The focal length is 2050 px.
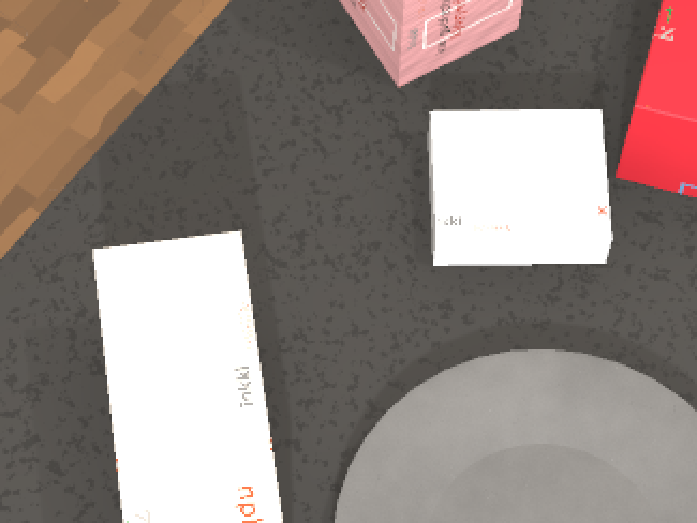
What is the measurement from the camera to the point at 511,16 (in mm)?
1021

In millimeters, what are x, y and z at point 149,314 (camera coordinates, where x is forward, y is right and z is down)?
(855, -83, 22)

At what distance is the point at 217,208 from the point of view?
0.988 metres

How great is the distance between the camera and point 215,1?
2.037 meters

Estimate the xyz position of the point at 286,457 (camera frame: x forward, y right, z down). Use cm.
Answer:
(93.1, -2.8, 8.9)

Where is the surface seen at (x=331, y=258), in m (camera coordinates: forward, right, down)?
(0.977, -0.008, -0.001)

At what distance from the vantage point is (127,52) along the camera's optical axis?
2009 millimetres

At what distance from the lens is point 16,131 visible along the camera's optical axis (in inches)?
77.44

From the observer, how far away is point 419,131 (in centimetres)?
100.9

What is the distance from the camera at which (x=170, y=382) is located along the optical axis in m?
0.841

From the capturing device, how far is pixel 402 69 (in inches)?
39.61

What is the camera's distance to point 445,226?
95.6 centimetres
